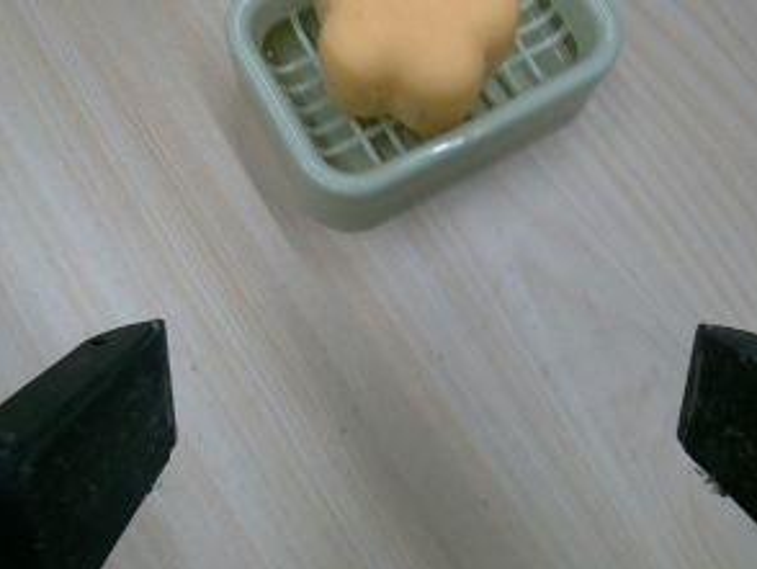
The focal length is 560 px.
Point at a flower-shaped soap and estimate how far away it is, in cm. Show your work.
Position in the image: (410, 52)
Opposite edges: (323, 68), (493, 68)
Size in pixels = 493 - 323 = 170 px
Actual size ≈ 5.2 cm
Distance = focal length * actual size / size in pixels = 560 * 5.2 / 170 = 17.1 cm
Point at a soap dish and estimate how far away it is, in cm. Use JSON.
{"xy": [364, 168], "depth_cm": 19.1}
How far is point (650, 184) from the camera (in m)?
0.215
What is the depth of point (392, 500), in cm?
19.1
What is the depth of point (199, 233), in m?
0.203
